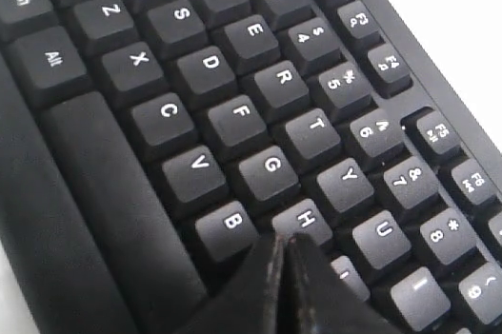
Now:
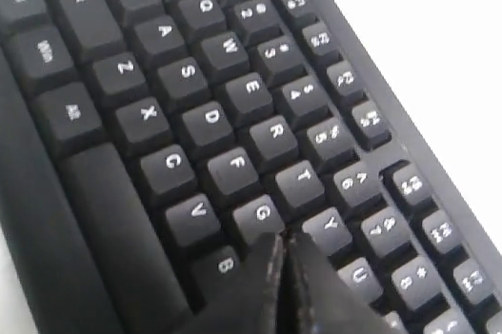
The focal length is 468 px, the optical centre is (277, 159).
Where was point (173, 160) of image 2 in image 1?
[169, 109]
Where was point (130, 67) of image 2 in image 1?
[116, 10]
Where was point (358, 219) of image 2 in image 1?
[380, 170]
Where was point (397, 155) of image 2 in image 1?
[420, 102]
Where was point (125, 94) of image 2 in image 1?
[112, 39]
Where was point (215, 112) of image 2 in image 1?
[214, 58]
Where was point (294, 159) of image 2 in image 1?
[305, 107]
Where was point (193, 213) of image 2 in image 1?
[194, 166]
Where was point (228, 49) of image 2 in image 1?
out of view
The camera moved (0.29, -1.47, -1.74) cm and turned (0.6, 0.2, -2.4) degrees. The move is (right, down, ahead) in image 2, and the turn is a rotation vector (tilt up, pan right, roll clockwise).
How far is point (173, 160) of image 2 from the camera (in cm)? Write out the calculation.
In image 1: (169, 109)
Lens distortion: small
With the camera's turn undone = (169, 109) rotated by (-0.6, -0.2, 2.4) degrees = (169, 109)
Disparity in y = 109 - 160 = -51 px
Pixels from centre = 109 - 159 = -50 px
Depth = (focal length * move down - pixels from centre * move ahead) / disparity = (468 * (-1.47) - (-50) * (-1.74)) / (-51) = (-687.96 - 87) / (-51) = -774.96 / (-51) = 15.2 cm
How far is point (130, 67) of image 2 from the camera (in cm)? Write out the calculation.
In image 1: (116, 10)
Lens distortion: small
With the camera's turn undone = (116, 10) rotated by (-0.6, -0.2, 2.4) degrees = (121, 9)
Disparity in y = 9 - 67 = -58 px
Pixels from centre = 9 - 159 = -150 px
Depth = (focal length * move down - pixels from centre * move ahead) / disparity = (468 * (-1.47) - (-150) * (-1.74)) / (-58) = (-687.96 - 261) / (-58) = -948.96 / (-58) = 16.4 cm
